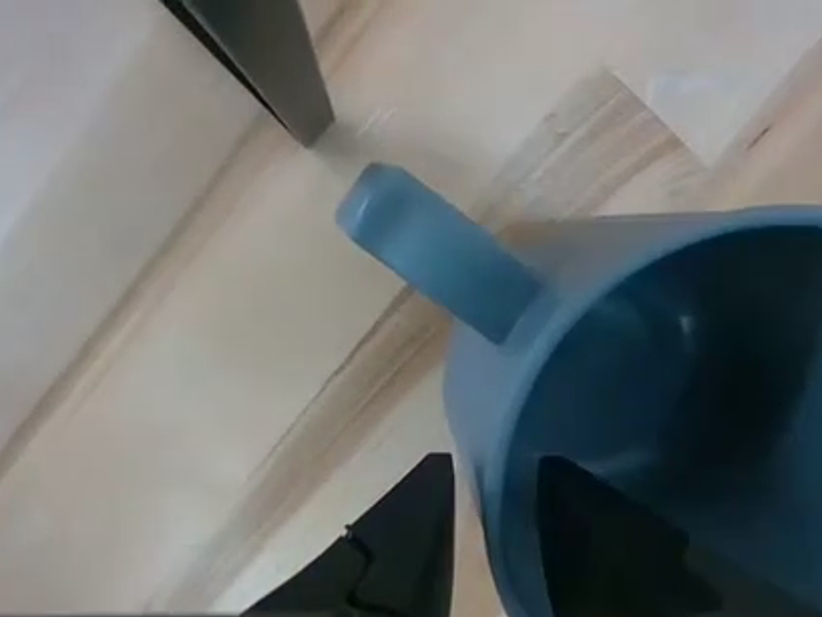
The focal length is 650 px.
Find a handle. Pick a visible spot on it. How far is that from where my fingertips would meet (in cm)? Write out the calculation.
Where the fingertips would meet: pixel (498, 481), depth ~ 11.0 cm
Handle: pixel (398, 220), depth ~ 9.3 cm
Ahead = object depth - fingertip depth = 9.3 - 11.0 = -1.7 cm
Right of the fingertips ~ -1.6 cm
Down from the fingertips ~ -4.0 cm
Distance = sqrt(ahead**2 + right**2 + down**2) = sqrt((-1.7)**2 + (-1.6)**2 + (-4.0)**2) = 4.6 cm
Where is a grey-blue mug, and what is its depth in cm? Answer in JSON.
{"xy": [750, 354], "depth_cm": 15.0}
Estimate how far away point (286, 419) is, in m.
0.180
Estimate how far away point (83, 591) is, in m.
0.186
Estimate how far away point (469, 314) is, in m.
0.099
